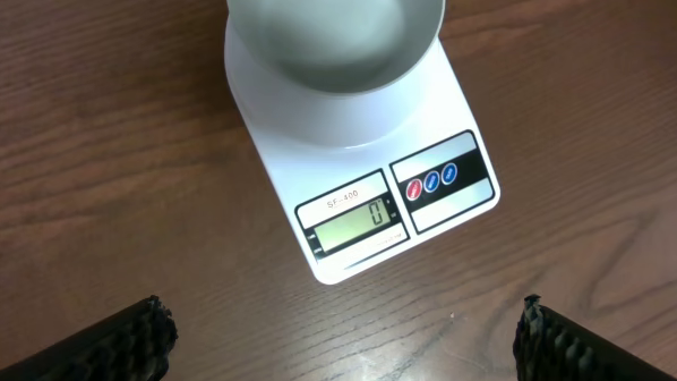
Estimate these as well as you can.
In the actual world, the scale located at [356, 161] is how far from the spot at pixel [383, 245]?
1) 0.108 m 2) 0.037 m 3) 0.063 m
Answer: 3
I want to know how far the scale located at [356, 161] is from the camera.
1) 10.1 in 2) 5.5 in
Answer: 1
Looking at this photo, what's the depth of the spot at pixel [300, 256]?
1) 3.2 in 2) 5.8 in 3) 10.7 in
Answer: 3
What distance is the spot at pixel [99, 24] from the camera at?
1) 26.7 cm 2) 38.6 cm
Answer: 1
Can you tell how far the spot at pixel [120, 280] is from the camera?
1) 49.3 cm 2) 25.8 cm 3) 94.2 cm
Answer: 2
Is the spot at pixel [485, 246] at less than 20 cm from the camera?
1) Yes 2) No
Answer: 2
